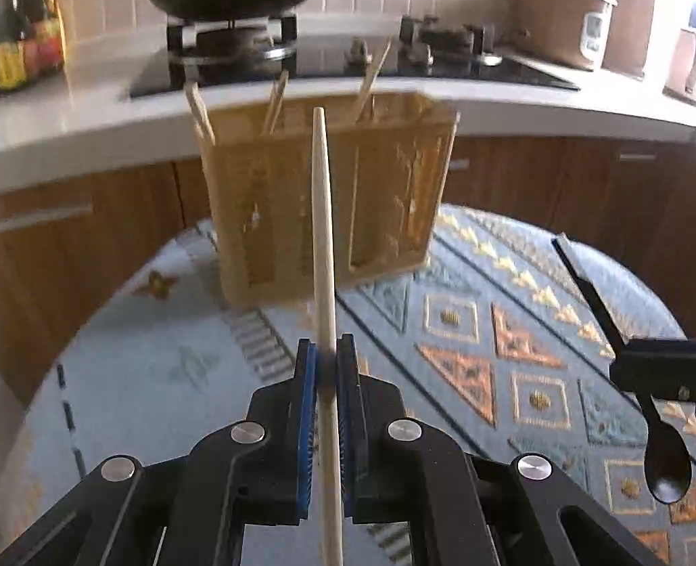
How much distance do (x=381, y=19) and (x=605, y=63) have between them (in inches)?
34.21

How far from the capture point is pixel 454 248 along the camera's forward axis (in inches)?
15.56

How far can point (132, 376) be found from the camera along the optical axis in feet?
0.88

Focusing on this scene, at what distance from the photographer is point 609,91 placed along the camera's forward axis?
66.9 cm

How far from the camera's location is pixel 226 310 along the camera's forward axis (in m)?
0.32

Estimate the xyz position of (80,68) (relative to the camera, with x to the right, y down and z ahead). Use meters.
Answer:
(-0.510, -0.399, 0.593)

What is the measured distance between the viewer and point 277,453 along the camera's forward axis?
79 mm

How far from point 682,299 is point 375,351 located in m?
0.95

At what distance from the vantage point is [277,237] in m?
0.29

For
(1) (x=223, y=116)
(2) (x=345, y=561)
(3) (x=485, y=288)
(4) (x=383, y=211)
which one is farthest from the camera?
(3) (x=485, y=288)

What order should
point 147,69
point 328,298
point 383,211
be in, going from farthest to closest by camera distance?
point 147,69 → point 383,211 → point 328,298

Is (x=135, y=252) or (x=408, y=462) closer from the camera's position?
(x=408, y=462)

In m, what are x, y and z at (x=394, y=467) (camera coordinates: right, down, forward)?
(0.010, 0.037, 0.078)

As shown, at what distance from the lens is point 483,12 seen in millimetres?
931

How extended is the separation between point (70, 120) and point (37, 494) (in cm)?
37.4

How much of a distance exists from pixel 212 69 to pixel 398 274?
39.2 centimetres

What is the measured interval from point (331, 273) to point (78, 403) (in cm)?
23.5

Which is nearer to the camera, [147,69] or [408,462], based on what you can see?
[408,462]

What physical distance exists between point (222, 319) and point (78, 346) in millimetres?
124

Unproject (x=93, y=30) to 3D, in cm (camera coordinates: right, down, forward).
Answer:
(-56.5, -55.2, 66.9)

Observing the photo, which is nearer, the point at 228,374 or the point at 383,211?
the point at 228,374

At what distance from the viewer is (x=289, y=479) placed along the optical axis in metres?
0.07

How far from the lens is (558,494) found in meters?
0.06
